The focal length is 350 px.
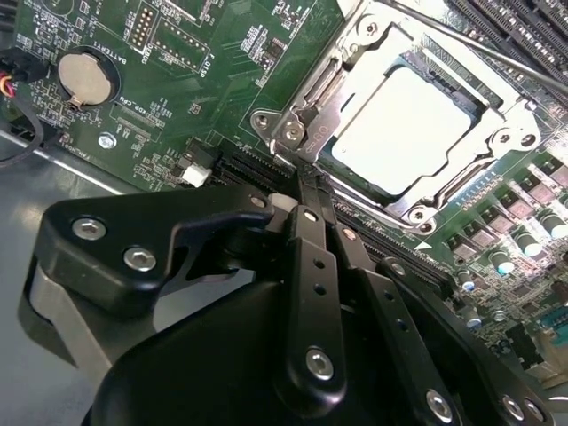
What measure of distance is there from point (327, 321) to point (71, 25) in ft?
0.454

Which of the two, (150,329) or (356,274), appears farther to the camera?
(356,274)

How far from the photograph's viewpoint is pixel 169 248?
76 millimetres

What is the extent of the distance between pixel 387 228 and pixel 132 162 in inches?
4.90

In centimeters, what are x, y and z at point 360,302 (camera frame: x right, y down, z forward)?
(2.1, 2.4, 9.3)

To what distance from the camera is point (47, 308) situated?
0.071 meters

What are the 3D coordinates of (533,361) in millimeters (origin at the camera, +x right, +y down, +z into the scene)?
(139, 83, 192)

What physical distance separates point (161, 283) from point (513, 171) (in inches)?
5.99

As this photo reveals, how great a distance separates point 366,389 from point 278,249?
0.050m

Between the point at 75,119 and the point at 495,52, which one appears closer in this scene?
the point at 495,52

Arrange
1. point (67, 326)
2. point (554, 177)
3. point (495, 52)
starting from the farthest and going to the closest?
point (554, 177) → point (495, 52) → point (67, 326)

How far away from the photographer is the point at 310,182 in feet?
0.480

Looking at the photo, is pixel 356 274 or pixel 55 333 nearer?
pixel 55 333

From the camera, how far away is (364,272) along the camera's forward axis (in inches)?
3.91

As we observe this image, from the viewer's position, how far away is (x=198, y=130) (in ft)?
0.491

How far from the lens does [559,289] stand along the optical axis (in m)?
0.184

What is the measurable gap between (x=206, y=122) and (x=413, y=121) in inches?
3.26

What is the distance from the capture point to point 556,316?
198 millimetres

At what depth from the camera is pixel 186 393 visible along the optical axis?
2.16 inches

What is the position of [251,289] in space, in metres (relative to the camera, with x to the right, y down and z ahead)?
(-0.007, 0.019, 0.083)

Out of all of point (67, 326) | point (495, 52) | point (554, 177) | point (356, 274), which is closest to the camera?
point (67, 326)

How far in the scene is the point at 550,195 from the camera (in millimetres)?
149
